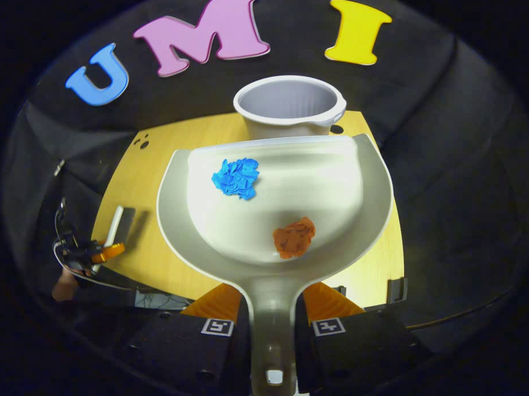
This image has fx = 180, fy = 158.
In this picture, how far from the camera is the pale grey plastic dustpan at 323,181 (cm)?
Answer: 16.6 cm
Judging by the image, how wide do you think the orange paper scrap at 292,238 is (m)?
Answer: 0.035 m
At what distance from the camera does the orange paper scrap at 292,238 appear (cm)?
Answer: 14.5 cm
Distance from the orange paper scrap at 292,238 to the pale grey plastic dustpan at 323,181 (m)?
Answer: 0.066 m
